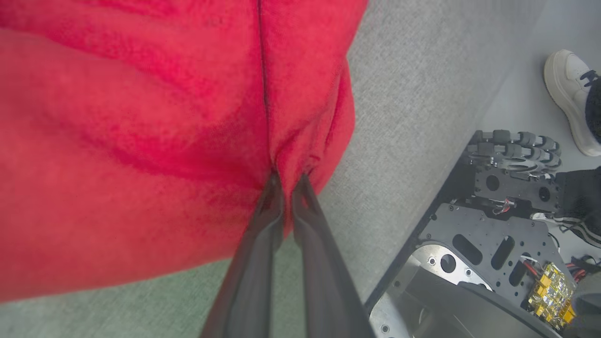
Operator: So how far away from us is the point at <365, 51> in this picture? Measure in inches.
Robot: It's roughly 5.1in from the lens.
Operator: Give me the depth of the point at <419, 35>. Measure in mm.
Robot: About 138mm.
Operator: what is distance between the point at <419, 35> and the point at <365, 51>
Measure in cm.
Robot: Just about 4.0cm.
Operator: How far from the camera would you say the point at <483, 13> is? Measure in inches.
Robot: That's 6.0in.
